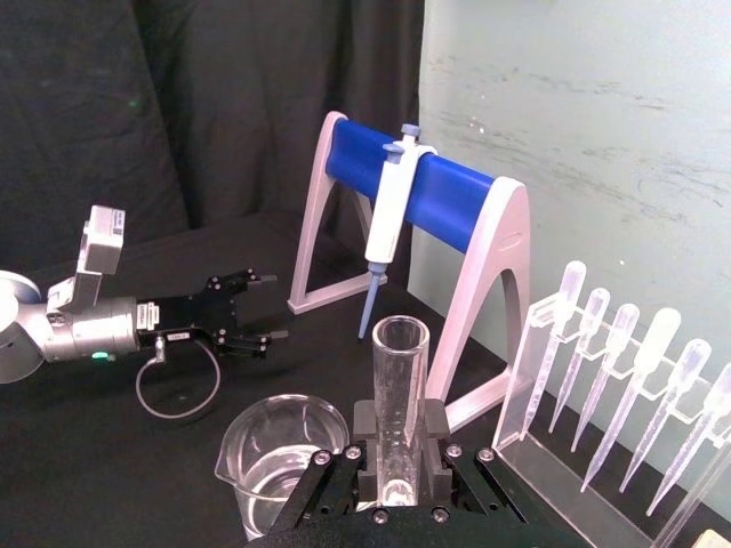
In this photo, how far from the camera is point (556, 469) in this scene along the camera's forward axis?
0.440 m

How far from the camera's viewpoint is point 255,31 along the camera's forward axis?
75.8cm

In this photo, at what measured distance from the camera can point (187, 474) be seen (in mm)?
438

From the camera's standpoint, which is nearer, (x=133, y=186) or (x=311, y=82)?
(x=133, y=186)

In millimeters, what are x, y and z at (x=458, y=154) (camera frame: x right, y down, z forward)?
(192, -246, 919)

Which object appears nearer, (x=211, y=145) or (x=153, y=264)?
(x=153, y=264)

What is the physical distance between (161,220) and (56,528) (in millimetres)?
552

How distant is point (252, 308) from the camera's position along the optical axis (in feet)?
2.182

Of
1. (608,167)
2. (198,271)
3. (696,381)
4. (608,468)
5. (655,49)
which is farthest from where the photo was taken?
(198,271)

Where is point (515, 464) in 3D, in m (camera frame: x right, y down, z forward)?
(0.151, 0.189, 0.447)

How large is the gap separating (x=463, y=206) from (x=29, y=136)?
0.658m

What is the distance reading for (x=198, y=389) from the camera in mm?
527

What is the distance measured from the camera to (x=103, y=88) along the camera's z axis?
2.220 ft

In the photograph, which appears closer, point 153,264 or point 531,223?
point 153,264

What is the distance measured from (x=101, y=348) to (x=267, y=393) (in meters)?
0.184

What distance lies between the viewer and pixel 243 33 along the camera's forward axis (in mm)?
753

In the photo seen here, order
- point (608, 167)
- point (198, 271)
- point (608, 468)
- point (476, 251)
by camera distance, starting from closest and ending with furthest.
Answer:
point (476, 251) → point (608, 468) → point (608, 167) → point (198, 271)

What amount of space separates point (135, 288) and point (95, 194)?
18.2 centimetres

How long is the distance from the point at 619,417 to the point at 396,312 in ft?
1.191

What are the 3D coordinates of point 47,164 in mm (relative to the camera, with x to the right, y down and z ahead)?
(-493, -171, 692)

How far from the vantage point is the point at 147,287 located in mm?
713

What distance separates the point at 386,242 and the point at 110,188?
552 millimetres

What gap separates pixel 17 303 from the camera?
40.6 cm
